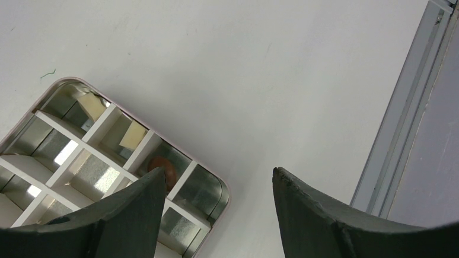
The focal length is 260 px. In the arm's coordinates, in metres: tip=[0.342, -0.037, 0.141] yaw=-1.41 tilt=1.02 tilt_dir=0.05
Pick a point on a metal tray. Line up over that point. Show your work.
Metal tray: pixel (29, 178)
Where the gripper would land: (197, 173)
Gap right in the picture ≈ -0.139 m
Gap up in the picture ≈ -0.004 m
Picture right, in the arm's axes = (cos(yaw), sin(yaw)) = (cos(-1.41), sin(-1.41)) = (0.160, -0.987)
Picture up, in the arm's axes = (-sin(yaw), cos(yaw)) = (0.987, 0.160)
Move = gap right · picture right + gap up · picture up = -0.139 · (0.160, -0.987) + (-0.004) · (0.987, 0.160) = (-0.026, 0.137) m
Goal = tip + move = (0.342, -0.037) + (-0.026, 0.137) = (0.316, 0.100) m
Length of the move = √((-0.026)² + 0.137²) = 0.139 m
Lined up before moving (within 0.02 m)? 0.139 ≥ 0.02, so no
